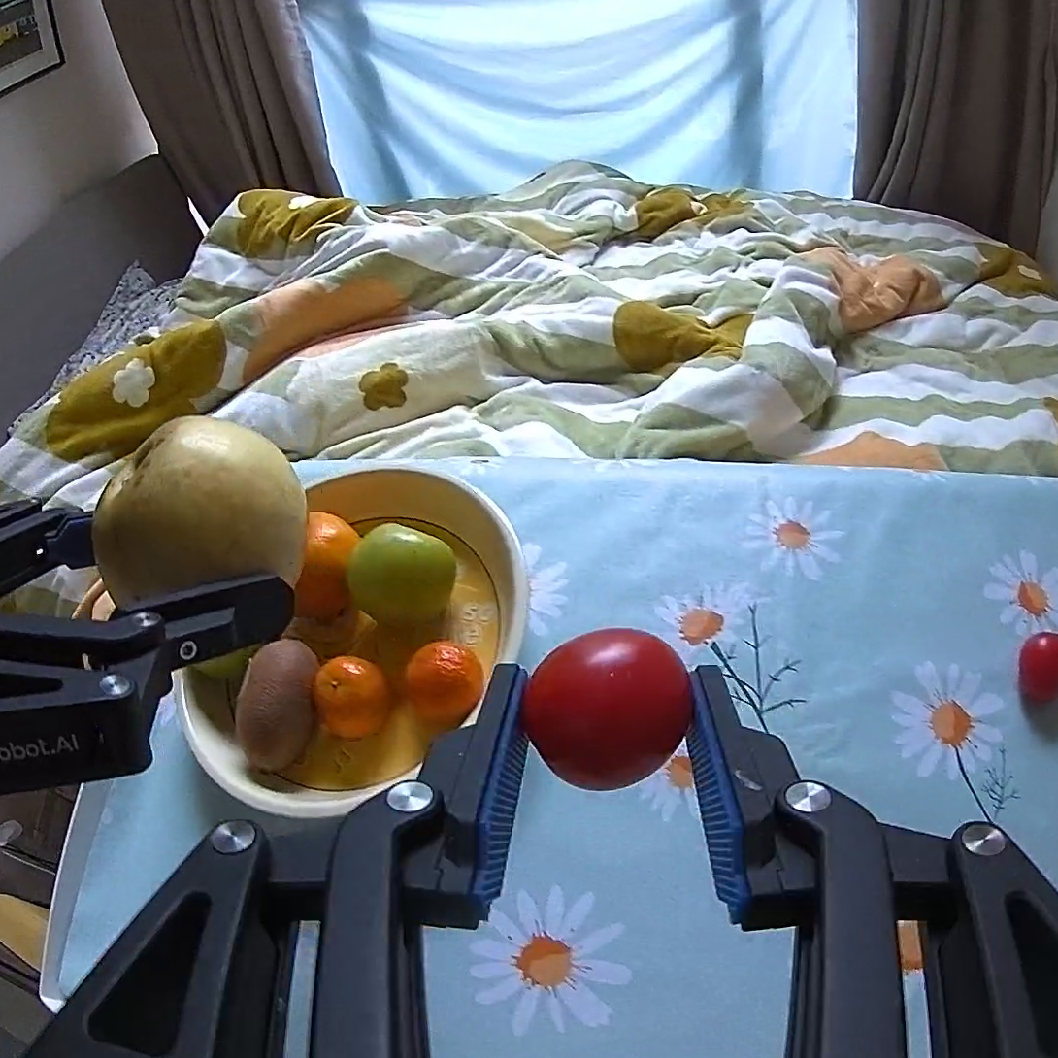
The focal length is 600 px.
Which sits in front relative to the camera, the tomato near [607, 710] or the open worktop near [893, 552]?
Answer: the tomato
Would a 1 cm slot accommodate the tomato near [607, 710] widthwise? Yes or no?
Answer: no
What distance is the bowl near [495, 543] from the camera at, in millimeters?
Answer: ~292 mm
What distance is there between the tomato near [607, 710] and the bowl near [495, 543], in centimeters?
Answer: ~20.2 cm
